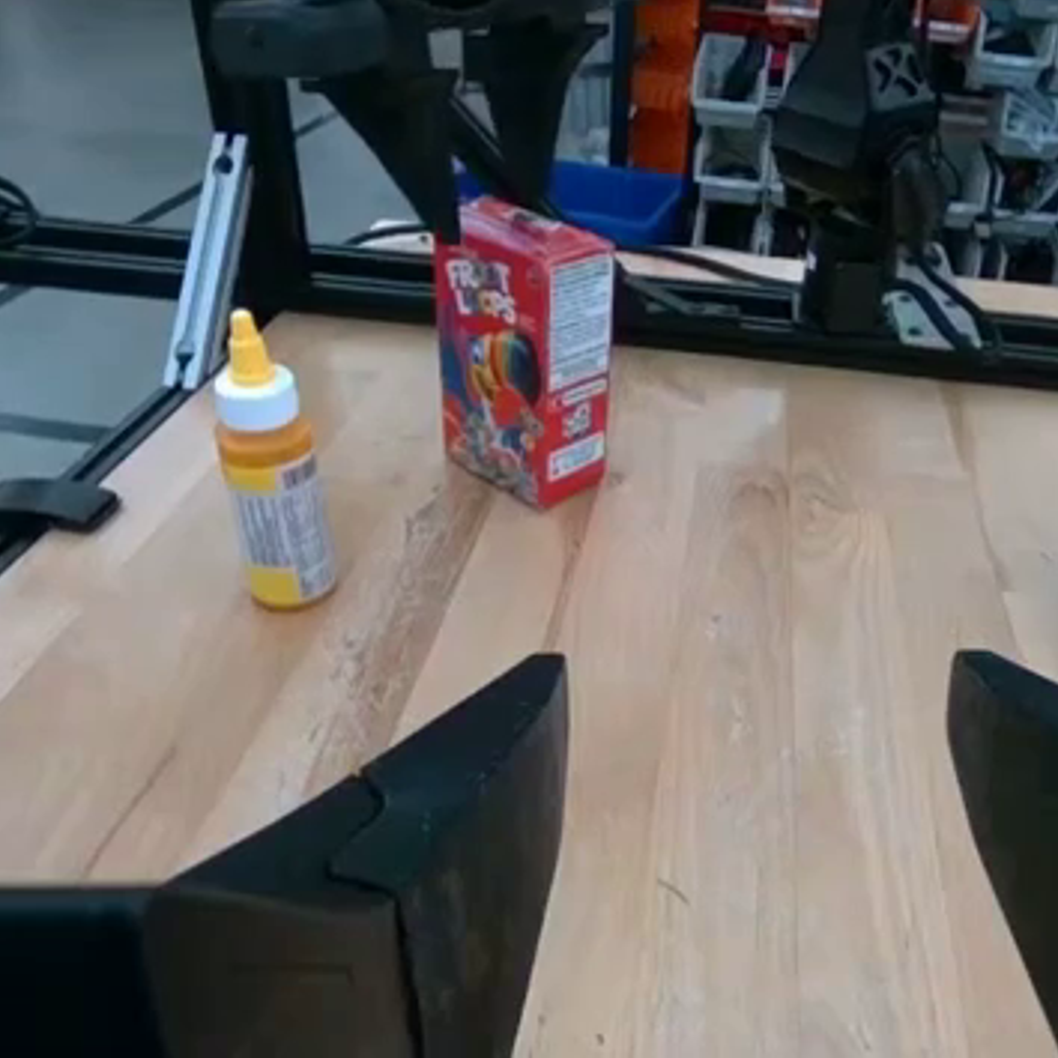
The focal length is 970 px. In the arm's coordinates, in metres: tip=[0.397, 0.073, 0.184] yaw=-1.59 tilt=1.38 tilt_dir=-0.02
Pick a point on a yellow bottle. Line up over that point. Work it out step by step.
Yellow bottle: pixel (270, 461)
Where the gripper would land: below the image
Gap right in the image ≈ -0.149 m
Gap up in the image ≈ 0.226 m
Image right, in the arm's axes = (cos(yaw), sin(yaw)) = (cos(-1.59), sin(-1.59)) = (-0.019, -1.000)
Image up, in the arm's axes = (-sin(yaw), cos(yaw)) = (1.000, -0.019)
Move = gap right * image right + gap up * image up = -0.149 * (-0.019, -1.000) + 0.226 * (1.000, -0.019) = (0.229, 0.145) m
Goal = tip + move = (0.397, 0.073) + (0.229, 0.145) = (0.626, 0.218) m
Distance to move = sqrt(0.229^2 + 0.145^2) = 0.271 m
Lined up before the move (within 0.02 m)? 0.271 >= 0.02, so no
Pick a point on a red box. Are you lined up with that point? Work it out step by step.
Red box: pixel (527, 267)
Where the gripper would land: below the image
Gap right in the image ≈ -0.066 m
Gap up in the image ≈ 0.311 m
Image right, in the arm's axes = (cos(yaw), sin(yaw)) = (cos(-1.59), sin(-1.59)) = (-0.019, -1.000)
Image up, in the arm's axes = (-sin(yaw), cos(yaw)) = (1.000, -0.019)
Move = gap right * image right + gap up * image up = -0.066 * (-0.019, -1.000) + 0.311 * (1.000, -0.019) = (0.312, 0.060) m
Goal = tip + move = (0.397, 0.073) + (0.312, 0.060) = (0.709, 0.133) m
Distance to move = sqrt(0.312^2 + 0.060^2) = 0.318 m
Lined up (within 0.02 m)? 0.318 >= 0.02, so no
